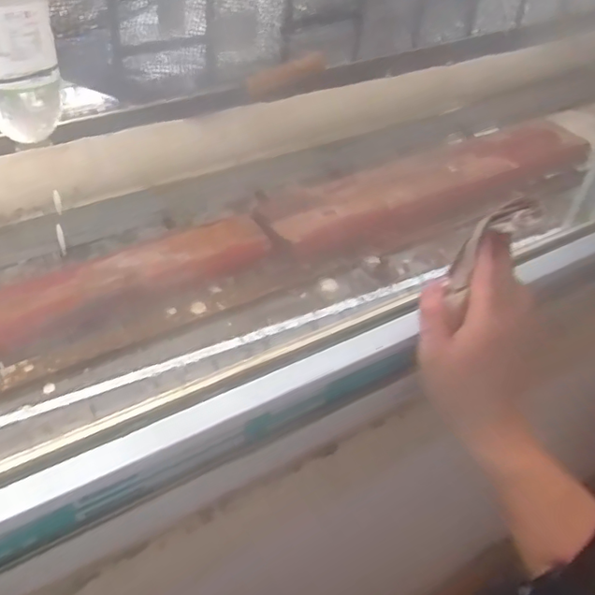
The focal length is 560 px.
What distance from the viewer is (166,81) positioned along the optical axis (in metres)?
0.69

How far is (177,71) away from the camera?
0.69 meters

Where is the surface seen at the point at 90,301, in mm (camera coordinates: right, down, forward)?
(-208, 3, 547)

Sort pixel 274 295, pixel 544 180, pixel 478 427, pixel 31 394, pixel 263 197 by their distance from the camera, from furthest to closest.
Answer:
1. pixel 544 180
2. pixel 263 197
3. pixel 274 295
4. pixel 31 394
5. pixel 478 427

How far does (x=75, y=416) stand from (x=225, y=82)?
0.51 metres

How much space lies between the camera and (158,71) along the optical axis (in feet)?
2.21

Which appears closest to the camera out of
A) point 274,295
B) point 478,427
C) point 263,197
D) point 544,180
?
point 478,427

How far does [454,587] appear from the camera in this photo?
1.47m

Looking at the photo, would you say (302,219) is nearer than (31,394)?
No

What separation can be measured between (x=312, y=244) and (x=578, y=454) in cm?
162.0

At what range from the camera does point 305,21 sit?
78.0cm

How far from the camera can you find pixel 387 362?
48.1 cm

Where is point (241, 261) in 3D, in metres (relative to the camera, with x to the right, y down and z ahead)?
(-0.064, -0.042, 0.623)

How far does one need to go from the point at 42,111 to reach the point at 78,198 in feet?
0.34

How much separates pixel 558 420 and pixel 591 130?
1.04 metres

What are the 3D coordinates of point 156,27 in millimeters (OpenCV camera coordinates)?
(-175, -335, 636)

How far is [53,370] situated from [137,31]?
0.41m

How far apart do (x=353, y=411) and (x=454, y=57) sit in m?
0.78

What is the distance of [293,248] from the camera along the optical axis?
640 mm

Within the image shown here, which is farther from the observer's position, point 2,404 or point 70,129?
point 70,129

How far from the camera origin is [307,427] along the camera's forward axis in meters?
0.49

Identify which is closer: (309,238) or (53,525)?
(53,525)

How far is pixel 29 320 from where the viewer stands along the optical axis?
526 mm
